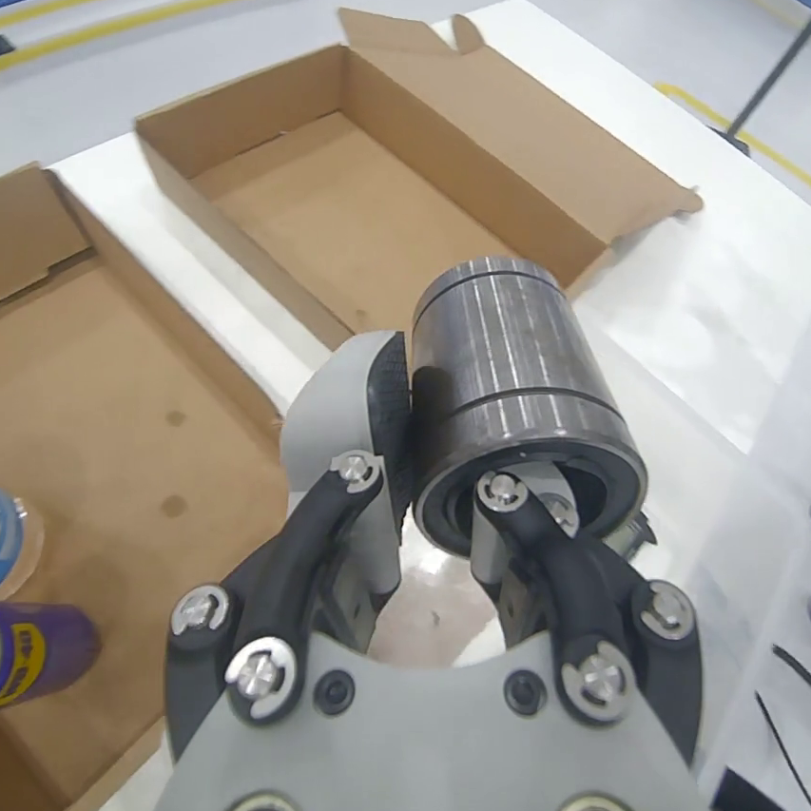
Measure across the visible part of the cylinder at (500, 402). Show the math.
Physical size ≈ 5.0 cm
Opposite edges: (414, 415), (608, 388)
Size in the image = √((608 - 414)² + (415 - 388)²) = 196 px
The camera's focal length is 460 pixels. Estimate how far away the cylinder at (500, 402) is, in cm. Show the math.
Distance = focal length · physical size / size in the image = 460 · 5.0 / 196 = 11.7 cm
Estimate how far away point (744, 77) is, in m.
2.510
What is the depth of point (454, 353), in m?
0.122
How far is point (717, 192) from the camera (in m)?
0.558
